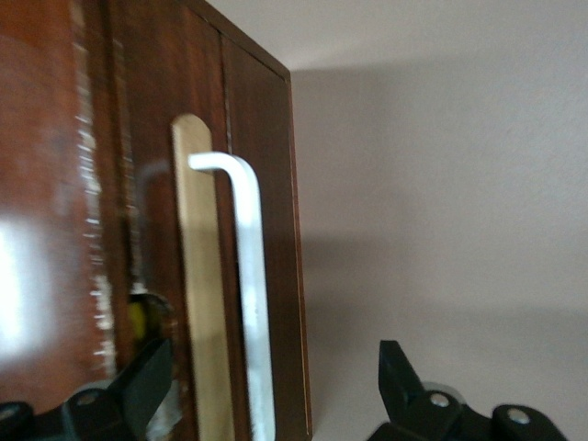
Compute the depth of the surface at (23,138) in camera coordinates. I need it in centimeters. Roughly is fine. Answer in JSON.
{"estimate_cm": 14}
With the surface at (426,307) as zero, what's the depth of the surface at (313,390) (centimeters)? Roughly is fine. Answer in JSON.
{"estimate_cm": 5}
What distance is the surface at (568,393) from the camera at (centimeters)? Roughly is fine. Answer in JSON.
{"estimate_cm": 26}
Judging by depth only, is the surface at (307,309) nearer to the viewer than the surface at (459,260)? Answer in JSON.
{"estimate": false}
